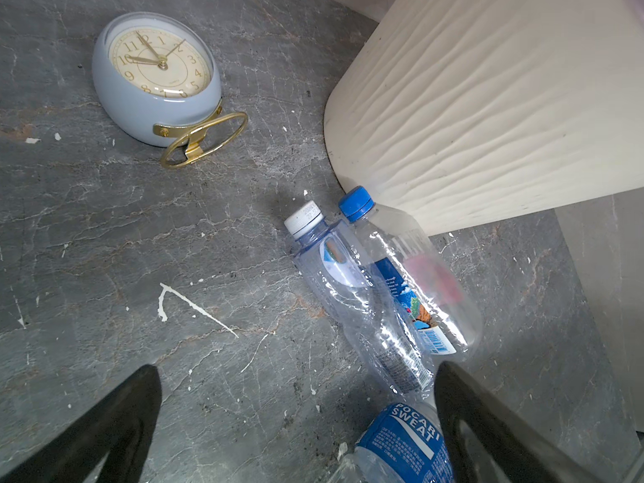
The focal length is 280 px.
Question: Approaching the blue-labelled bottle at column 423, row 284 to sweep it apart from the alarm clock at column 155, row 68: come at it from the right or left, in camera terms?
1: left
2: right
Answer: 1

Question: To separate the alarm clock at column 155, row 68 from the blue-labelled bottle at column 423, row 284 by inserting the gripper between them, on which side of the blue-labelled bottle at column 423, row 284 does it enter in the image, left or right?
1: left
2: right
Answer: 1

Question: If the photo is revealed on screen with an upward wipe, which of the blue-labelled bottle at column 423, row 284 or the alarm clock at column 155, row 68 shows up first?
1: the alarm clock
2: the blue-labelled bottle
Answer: 2

